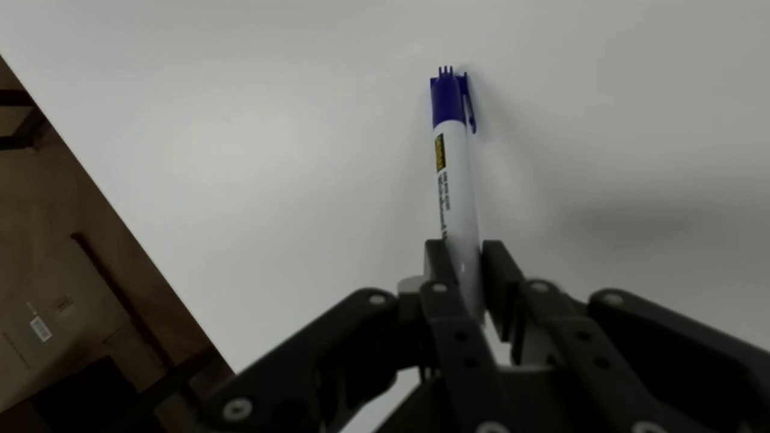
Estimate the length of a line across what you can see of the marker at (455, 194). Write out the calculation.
Physical span ≈ 1.4 cm
Opposite edges: (439, 195), (473, 193)
Span in the image = √((473 − 439)² + (195 − 193)²) = 34 px
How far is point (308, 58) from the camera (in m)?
0.247
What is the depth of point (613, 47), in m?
0.204
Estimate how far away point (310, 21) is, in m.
0.242
